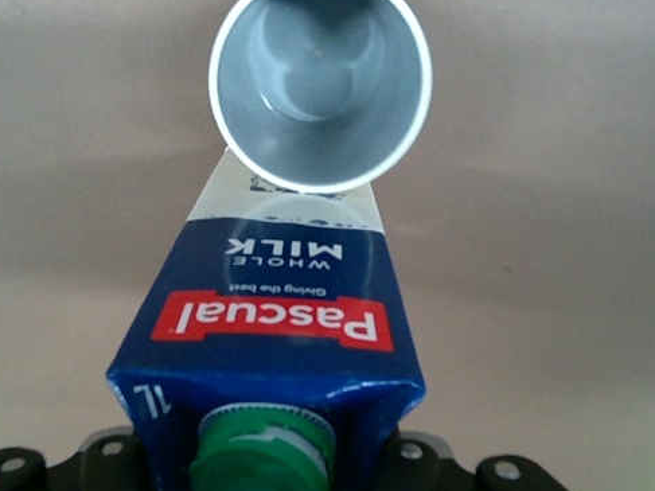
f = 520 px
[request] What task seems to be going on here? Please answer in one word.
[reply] Pouring
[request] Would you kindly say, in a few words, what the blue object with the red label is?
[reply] A carton of Pascual whole milk
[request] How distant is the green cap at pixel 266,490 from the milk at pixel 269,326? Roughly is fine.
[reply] 0.03 m.
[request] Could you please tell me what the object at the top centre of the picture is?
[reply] It is an empty white cup.
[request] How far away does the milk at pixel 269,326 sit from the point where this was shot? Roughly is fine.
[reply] 0.12 m.
